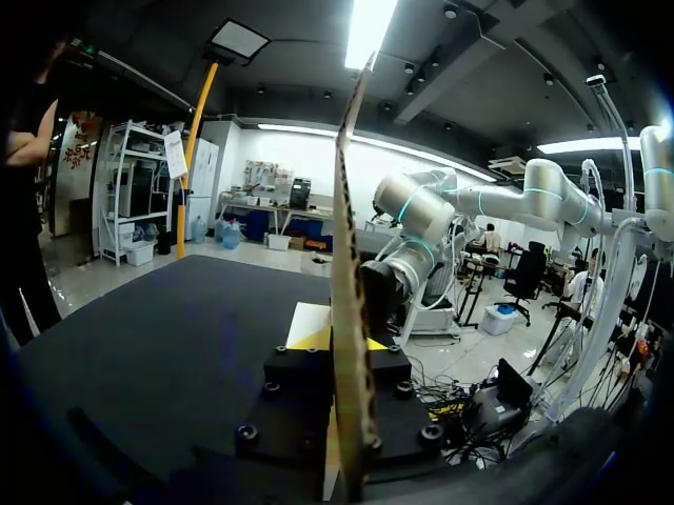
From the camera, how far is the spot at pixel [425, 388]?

around 1.13 m

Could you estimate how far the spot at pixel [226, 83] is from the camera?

around 3.40 m

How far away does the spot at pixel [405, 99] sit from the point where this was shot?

around 3.30 m

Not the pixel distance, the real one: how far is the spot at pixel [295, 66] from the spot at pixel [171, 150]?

around 3.45 m

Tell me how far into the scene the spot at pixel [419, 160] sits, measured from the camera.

around 4.80 m

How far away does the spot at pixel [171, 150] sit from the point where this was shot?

around 0.76 m

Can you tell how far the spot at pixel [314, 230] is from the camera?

around 4.54 m

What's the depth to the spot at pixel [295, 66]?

around 2.90 m

